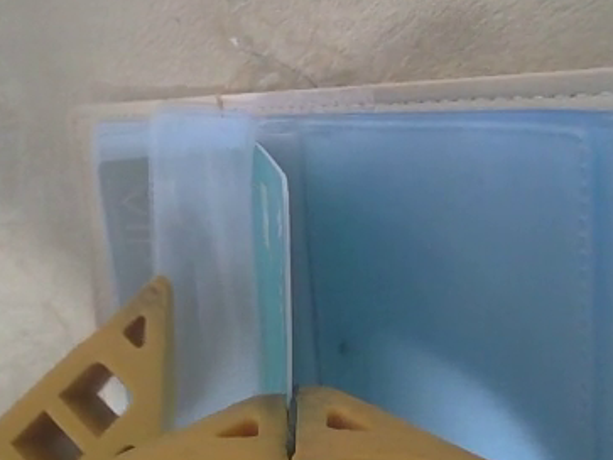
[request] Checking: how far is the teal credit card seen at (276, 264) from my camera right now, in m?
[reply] Roughly 0.130 meters from the viewpoint.
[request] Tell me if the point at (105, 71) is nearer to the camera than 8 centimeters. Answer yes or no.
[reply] No.
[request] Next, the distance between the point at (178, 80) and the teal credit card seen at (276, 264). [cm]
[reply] Looks like 5.4 centimeters.
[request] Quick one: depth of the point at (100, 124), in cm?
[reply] 18.3 centimeters, roughly.
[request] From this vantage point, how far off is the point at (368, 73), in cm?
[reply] Its depth is about 11.5 centimeters.
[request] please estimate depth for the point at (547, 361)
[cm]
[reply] The point at (547, 361) sits about 10.0 centimeters away.
